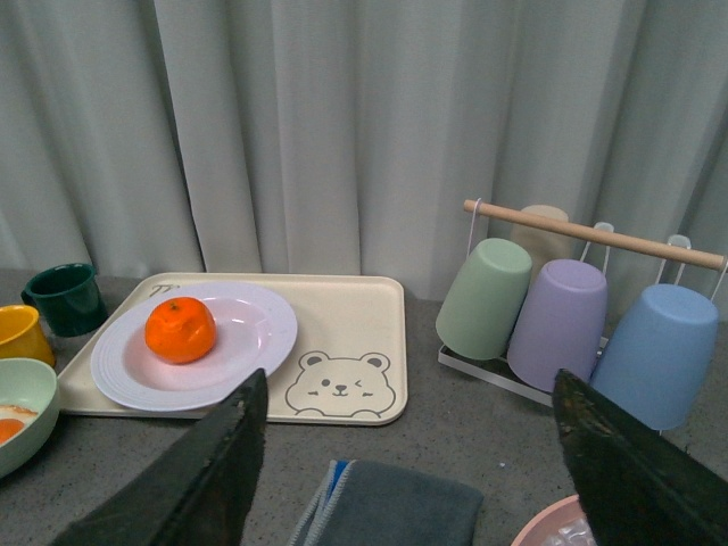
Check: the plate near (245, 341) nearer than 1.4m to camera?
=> Yep
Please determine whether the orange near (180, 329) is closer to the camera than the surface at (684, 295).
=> Nope
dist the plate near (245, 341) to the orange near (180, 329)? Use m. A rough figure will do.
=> 0.08
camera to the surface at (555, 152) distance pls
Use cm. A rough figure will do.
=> 54
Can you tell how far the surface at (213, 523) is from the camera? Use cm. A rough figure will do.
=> 7
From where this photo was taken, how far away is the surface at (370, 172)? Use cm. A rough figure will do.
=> 58
